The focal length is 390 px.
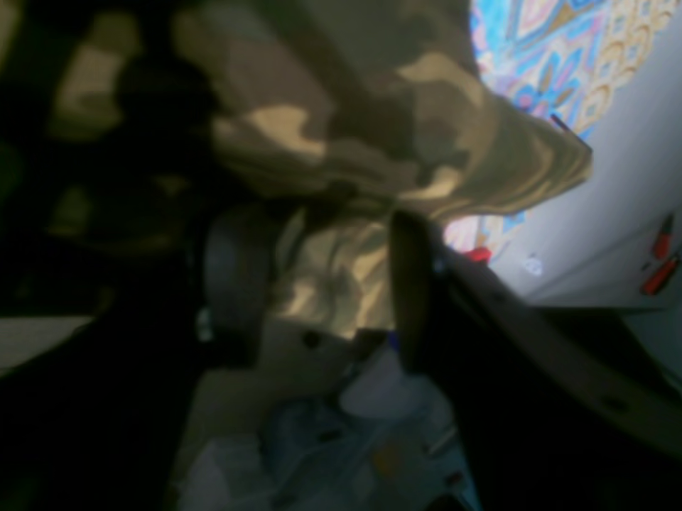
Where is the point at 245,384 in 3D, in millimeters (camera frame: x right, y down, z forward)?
(-349, 469, 1397)

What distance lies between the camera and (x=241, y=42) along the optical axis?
12.2cm

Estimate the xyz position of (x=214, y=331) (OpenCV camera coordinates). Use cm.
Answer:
(-2.9, 1.7, 8.7)

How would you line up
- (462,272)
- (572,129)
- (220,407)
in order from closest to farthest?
(462,272), (572,129), (220,407)

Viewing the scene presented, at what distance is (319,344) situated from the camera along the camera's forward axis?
1.49 meters

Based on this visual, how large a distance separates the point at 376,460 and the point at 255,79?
1.78 meters

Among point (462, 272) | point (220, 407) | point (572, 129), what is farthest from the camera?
point (220, 407)

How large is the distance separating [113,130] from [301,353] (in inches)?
55.93

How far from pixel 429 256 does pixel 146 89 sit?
0.09 m

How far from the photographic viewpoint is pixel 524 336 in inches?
2.68

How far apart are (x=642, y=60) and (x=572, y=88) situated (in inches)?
3.34

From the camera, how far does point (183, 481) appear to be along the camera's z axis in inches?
61.19

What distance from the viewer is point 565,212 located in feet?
1.23

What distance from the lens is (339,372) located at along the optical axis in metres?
1.69

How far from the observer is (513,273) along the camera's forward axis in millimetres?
382

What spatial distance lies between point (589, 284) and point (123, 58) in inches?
24.83

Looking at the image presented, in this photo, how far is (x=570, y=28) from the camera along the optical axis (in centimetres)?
22.1

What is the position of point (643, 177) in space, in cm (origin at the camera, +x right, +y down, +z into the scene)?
(33.6, -8.7, 44.9)

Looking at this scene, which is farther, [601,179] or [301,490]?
[301,490]

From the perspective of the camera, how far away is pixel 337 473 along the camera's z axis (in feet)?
5.28

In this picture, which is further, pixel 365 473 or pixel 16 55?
pixel 365 473

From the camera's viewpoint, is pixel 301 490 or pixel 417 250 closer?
pixel 417 250

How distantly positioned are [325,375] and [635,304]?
1.11m
